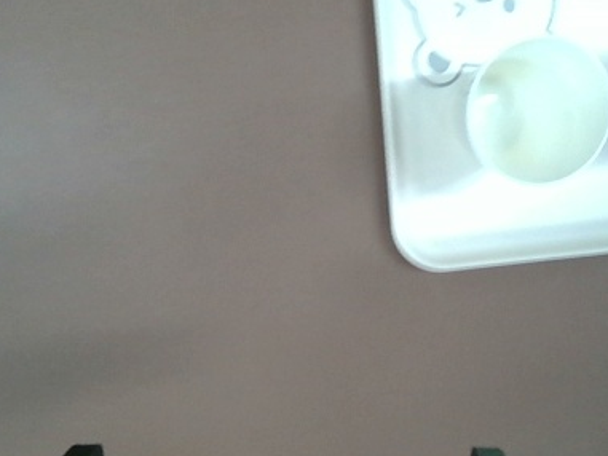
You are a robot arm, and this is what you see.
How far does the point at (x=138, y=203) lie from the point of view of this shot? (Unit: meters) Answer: about 0.400 meters
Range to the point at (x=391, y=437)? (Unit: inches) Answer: about 16.8 inches
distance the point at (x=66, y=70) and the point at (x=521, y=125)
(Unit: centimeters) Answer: about 28.6 centimeters
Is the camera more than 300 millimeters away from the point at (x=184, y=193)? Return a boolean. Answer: true
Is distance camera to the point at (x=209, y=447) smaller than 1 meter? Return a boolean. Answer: true
